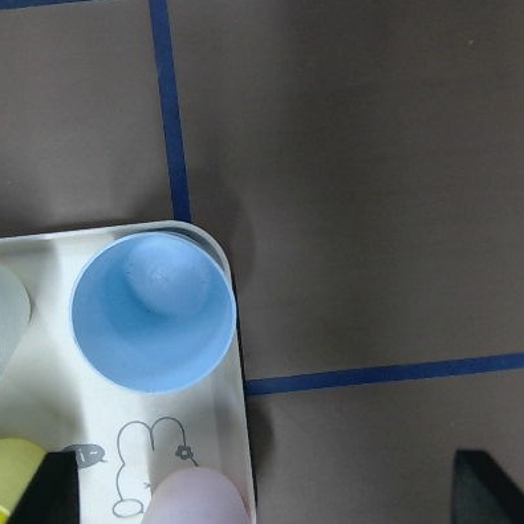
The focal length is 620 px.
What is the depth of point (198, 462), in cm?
38.3
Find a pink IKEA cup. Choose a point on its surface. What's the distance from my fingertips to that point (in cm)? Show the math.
Where the fingertips would meet: at (271, 463), depth ≈ 16.0 cm
Pink IKEA cup: at (195, 518), depth ≈ 31.5 cm
Forward = object depth - fingertip depth = 31.5 - 16.0 = 15.5 cm
Right of the fingertips ≈ -2.7 cm
Down from the fingertips ≈ 8.3 cm
Total distance = √(forward² + right² + down²) = √(15.5² + (-2.7)² + 8.3²) = 17.8 cm
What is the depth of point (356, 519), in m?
0.391
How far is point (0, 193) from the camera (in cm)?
35.7
